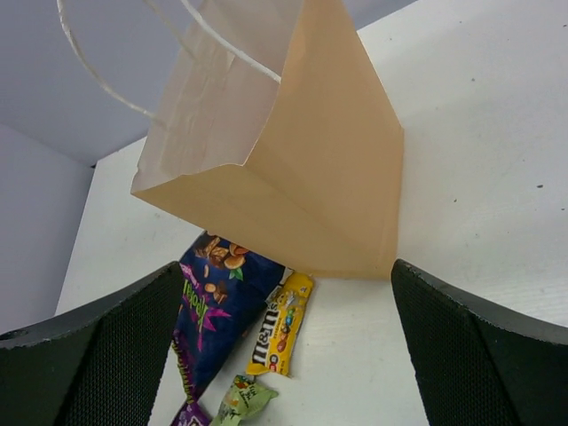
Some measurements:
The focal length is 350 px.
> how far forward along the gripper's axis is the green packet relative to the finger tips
Roughly 1.8 centimetres.
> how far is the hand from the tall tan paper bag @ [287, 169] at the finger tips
9.3 centimetres, roughly.
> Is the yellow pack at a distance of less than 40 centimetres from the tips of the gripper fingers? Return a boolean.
True
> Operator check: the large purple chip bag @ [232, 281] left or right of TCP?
Left, I think.
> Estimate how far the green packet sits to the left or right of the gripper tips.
My estimate is 5.1 centimetres to the left.
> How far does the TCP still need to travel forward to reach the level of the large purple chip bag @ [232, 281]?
13.7 centimetres.
